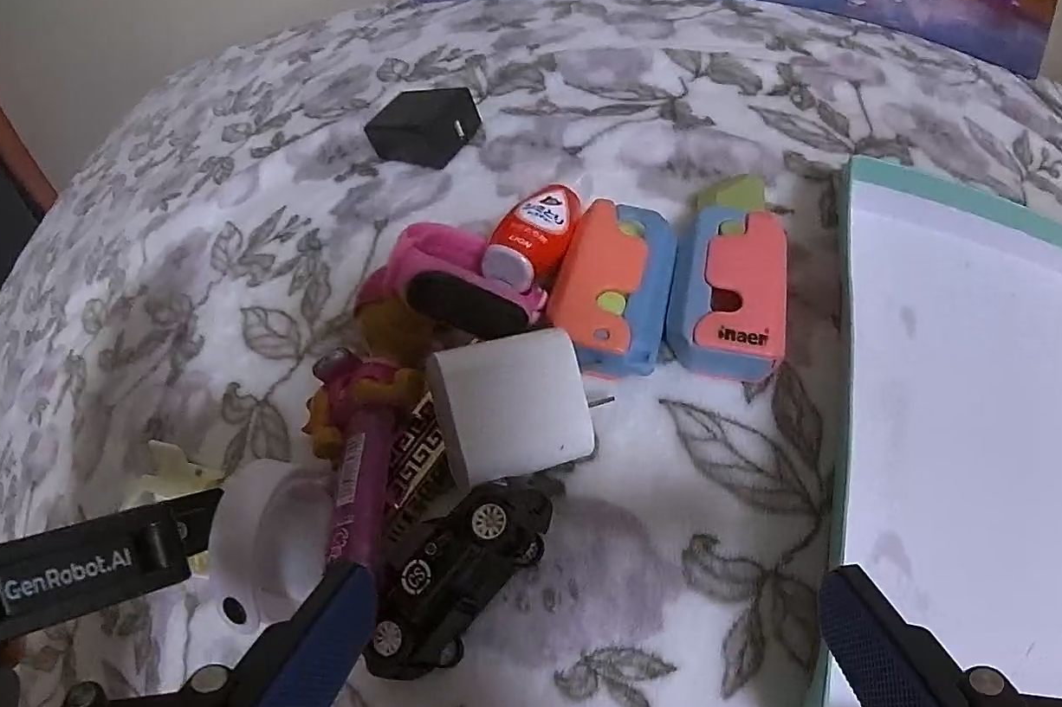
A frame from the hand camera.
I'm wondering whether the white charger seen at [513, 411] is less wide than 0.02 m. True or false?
false
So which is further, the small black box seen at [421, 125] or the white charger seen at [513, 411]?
small black box
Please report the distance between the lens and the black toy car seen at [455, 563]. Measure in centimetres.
13.8
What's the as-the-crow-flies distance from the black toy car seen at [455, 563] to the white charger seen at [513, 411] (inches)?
1.8
